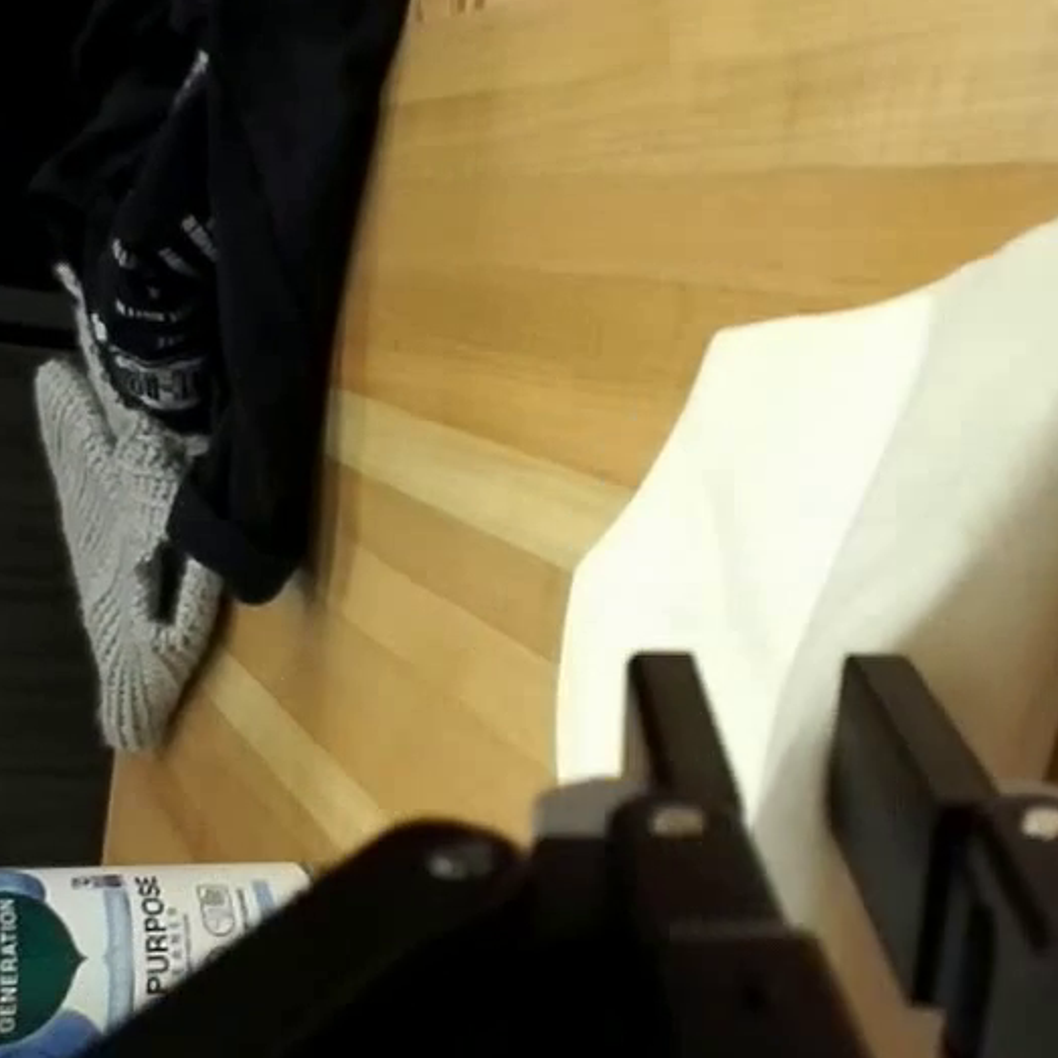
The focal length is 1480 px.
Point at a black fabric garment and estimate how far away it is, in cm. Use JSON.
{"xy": [197, 191], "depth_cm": 58.1}
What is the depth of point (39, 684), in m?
1.037
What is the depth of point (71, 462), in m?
0.723
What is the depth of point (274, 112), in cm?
54.0
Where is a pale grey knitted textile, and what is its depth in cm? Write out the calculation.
Location: (116, 454)
Endpoints: (106, 388), (172, 711)
Span in pixels = √((172 − 106)² + (711 − 388)²) = 330 px
Actual span ≈ 15.4 cm
Distance = focal length × actual span / span in pixels = 1480 × 15.4 / 330 = 69.1 cm
